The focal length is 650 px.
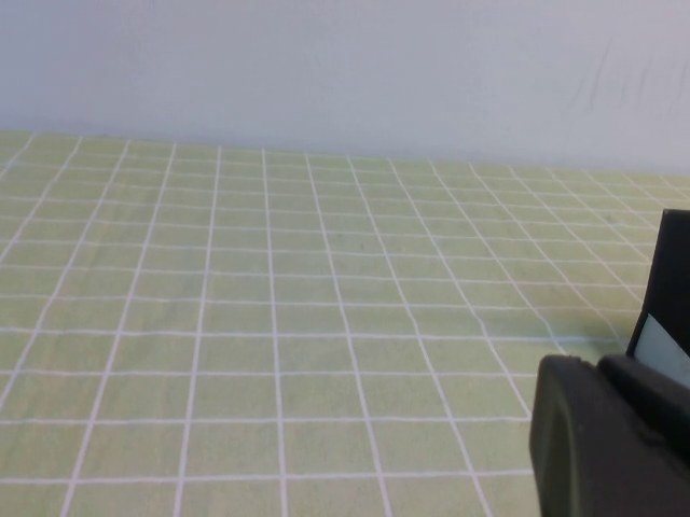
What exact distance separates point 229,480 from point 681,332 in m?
0.294

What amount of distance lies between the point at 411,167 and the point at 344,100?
10.6cm

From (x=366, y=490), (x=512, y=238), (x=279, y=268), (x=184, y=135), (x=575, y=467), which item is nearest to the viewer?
(x=575, y=467)

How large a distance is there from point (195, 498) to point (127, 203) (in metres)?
0.337

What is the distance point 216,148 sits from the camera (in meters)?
0.731

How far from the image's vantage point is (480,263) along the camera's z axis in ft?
1.813

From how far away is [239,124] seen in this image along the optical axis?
28.65 inches

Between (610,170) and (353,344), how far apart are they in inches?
21.06

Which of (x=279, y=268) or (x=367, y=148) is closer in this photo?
(x=279, y=268)

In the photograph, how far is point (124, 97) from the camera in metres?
0.696

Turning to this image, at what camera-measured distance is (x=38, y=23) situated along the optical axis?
2.125 ft

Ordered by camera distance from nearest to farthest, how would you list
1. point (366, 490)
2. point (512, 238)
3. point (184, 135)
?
point (366, 490)
point (512, 238)
point (184, 135)

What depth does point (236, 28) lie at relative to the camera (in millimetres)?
675

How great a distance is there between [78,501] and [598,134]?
0.708 metres

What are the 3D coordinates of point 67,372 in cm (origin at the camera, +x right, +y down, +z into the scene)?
(-15.6, 6.0, 37.4)

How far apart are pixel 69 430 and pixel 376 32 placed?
0.521 meters

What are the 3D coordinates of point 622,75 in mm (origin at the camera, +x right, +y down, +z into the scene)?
(326, -222, 760)

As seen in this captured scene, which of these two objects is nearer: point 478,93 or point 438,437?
point 438,437

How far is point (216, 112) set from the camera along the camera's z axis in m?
0.717

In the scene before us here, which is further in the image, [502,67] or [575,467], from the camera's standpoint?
[502,67]

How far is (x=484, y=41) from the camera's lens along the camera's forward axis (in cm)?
71.6

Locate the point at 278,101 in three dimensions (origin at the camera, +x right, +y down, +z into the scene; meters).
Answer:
(-0.069, -0.183, 0.720)

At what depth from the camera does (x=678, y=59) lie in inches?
29.89
